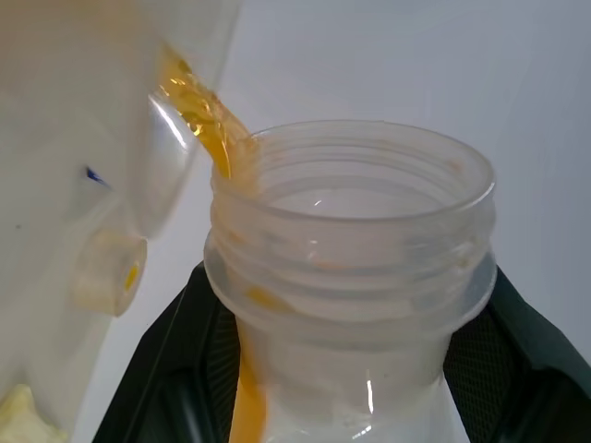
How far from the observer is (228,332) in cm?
7.0

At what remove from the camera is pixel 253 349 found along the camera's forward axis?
0.238 ft

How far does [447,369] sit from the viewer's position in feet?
0.26

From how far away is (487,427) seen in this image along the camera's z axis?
0.07 meters

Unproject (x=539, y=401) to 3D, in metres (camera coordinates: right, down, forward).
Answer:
(0.042, 0.030, 0.060)

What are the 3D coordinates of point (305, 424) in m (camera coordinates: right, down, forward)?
(0.003, 0.047, 0.083)

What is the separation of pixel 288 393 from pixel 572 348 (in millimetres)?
54

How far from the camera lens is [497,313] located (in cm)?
6.7

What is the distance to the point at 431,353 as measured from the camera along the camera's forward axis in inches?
2.89

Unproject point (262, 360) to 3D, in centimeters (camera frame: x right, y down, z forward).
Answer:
(-0.6, 2.8, 7.4)

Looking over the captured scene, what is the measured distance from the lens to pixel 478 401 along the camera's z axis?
6.9cm

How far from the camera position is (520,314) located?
0.07 m

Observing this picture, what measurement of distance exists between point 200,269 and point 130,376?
0.02 metres

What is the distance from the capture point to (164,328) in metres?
0.07

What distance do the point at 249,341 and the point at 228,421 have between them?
0.64 inches
